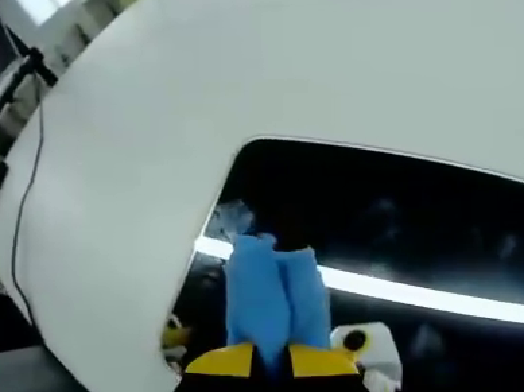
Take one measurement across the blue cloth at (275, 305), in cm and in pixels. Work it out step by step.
Actual size ≈ 4.4 cm
Edge pixels: (226, 305), (329, 305)
Size in pixels = 329 − 226 = 103 px
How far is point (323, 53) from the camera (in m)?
0.216
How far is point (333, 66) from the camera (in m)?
0.205
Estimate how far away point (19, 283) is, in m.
0.235
